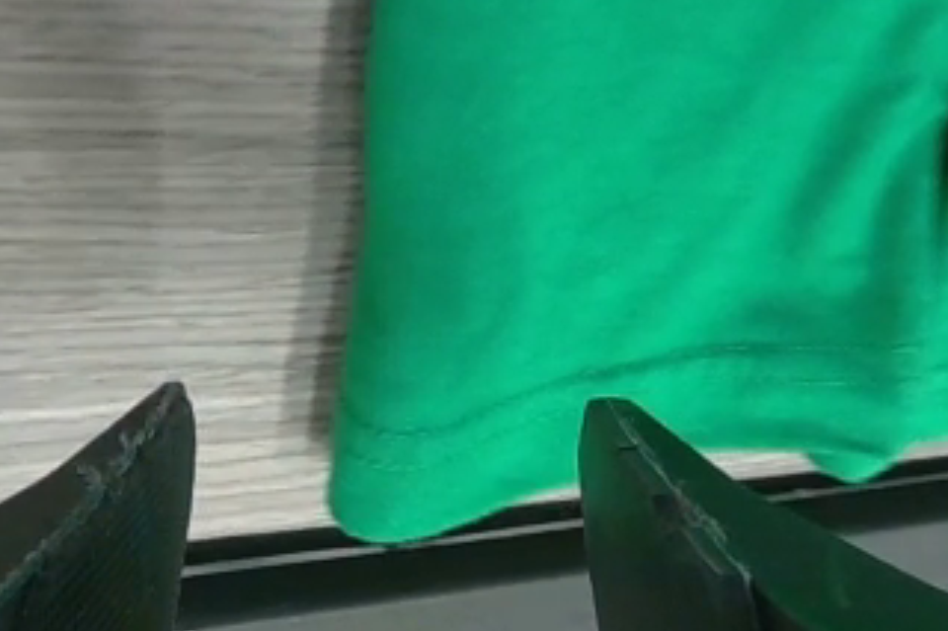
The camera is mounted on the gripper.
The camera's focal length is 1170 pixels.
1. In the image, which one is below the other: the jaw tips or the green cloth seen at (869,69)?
the jaw tips
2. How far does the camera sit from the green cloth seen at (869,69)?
roughly 181 mm
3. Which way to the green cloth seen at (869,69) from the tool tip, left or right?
right
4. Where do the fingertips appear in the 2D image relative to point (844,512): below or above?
above
